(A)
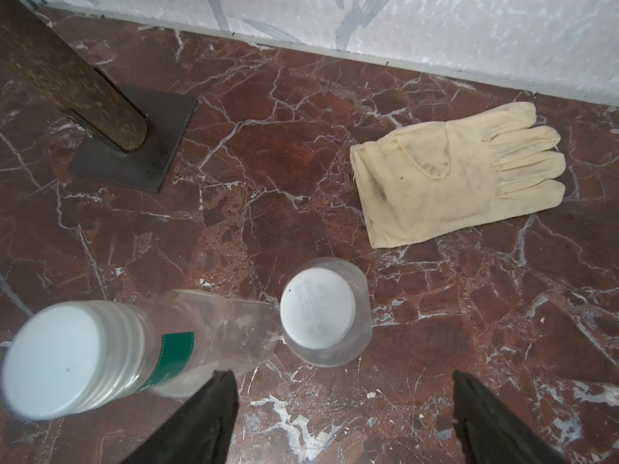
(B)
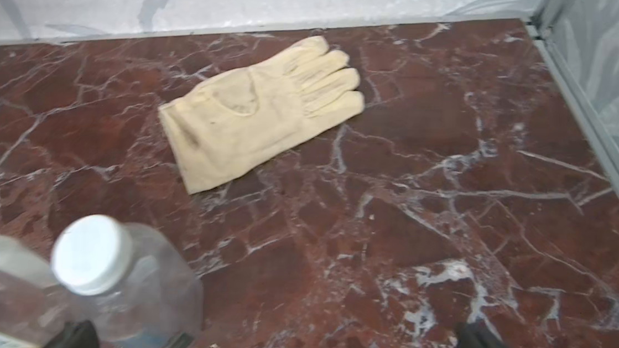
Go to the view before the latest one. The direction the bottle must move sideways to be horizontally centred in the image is right.
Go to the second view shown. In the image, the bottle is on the left.
